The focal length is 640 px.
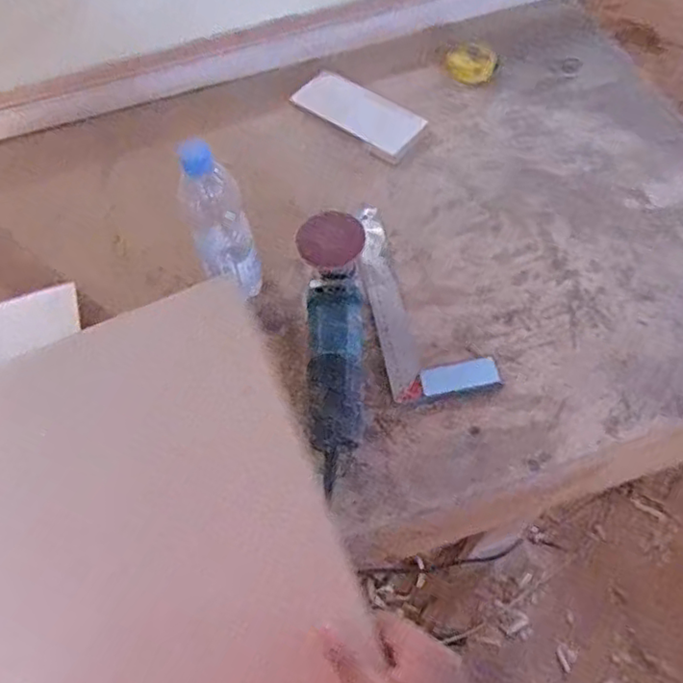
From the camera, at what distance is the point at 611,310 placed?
2.604 ft

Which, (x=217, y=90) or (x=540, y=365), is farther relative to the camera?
(x=217, y=90)

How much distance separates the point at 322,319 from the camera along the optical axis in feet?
2.437

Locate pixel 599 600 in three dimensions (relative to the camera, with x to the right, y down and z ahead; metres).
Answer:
(0.554, 0.556, 1.374)

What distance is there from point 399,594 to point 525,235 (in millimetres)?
868

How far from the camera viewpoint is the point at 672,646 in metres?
1.343

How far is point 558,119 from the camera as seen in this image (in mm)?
959

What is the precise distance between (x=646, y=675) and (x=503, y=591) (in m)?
0.318

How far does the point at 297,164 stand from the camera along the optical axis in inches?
36.94

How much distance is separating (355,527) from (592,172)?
59.2cm

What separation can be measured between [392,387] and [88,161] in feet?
1.954

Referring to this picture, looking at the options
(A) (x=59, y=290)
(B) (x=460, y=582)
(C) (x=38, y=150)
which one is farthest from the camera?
(B) (x=460, y=582)

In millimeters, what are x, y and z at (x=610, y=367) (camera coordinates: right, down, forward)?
(317, 32, 758)

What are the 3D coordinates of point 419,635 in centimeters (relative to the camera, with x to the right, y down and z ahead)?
(5.8, 21.8, 47.4)

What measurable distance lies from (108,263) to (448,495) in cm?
57.6

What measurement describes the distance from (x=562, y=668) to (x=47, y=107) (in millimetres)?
1415

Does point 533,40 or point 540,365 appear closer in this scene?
point 540,365

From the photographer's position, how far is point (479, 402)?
733 millimetres

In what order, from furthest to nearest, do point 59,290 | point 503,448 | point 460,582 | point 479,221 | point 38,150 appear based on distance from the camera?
point 460,582
point 38,150
point 479,221
point 59,290
point 503,448

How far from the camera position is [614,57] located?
1.037 m

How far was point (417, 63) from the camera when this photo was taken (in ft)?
3.332

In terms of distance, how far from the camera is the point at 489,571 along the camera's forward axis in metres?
1.387
